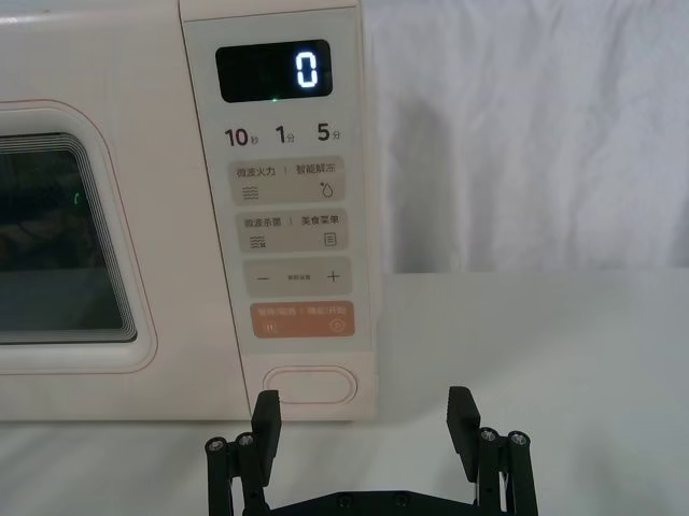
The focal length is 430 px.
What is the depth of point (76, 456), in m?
0.270
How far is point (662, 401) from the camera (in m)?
0.290
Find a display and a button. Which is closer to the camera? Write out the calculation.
Display: pixel (273, 72), depth ~ 19.4 cm
Button: pixel (303, 384), depth ~ 26.0 cm
Comparison: 19.4 < 26.0
Closer to the camera: display
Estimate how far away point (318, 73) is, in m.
0.193
